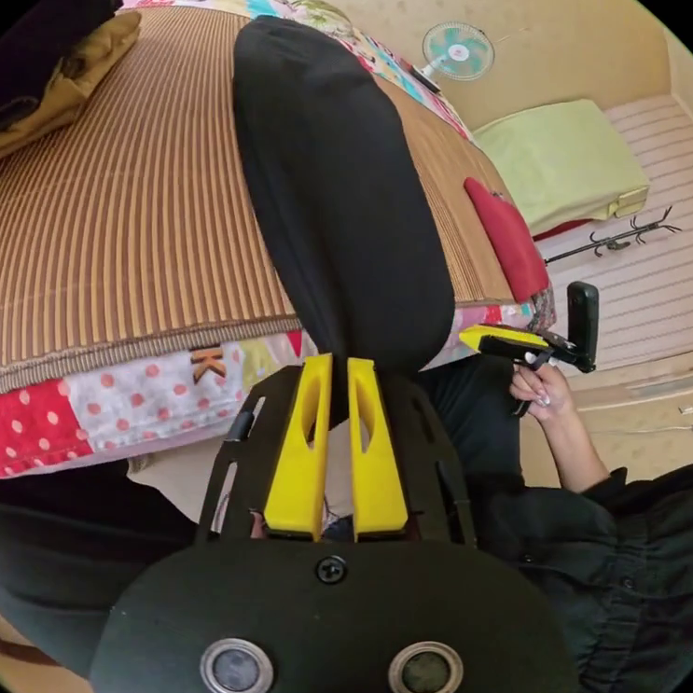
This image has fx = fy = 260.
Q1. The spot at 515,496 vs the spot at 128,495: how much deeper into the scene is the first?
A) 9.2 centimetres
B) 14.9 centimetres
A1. A

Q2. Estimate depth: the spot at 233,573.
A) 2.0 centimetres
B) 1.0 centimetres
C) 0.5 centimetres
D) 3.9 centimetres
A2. D

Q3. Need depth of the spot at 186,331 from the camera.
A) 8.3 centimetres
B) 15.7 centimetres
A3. B

